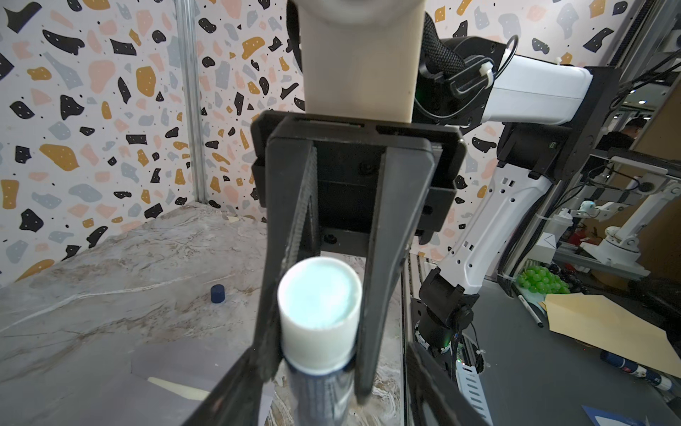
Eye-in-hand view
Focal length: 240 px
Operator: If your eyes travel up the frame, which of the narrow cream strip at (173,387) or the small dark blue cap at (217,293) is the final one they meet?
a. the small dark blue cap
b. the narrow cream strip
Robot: a.
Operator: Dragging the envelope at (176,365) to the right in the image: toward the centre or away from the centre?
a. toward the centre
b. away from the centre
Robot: a.
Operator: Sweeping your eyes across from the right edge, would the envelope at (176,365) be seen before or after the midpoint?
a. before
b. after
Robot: b.
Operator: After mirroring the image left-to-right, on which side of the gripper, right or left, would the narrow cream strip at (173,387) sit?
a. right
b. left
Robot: a.
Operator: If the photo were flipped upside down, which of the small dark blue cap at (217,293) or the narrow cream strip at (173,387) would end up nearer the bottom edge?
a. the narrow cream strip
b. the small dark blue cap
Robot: b.
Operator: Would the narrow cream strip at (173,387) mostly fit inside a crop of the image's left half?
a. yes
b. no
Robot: a.
